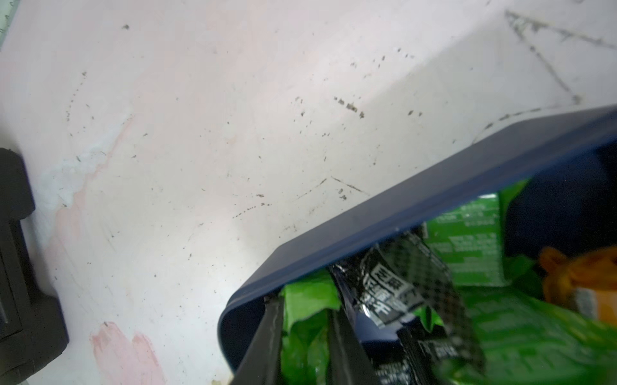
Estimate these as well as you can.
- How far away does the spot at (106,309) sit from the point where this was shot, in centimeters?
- 23 centimeters
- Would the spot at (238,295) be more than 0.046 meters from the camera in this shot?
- yes
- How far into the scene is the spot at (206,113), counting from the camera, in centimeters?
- 16 centimeters
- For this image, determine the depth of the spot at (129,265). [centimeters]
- 21 centimeters
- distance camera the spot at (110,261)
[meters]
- 0.22 meters
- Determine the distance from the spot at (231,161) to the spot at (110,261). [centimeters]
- 18 centimeters
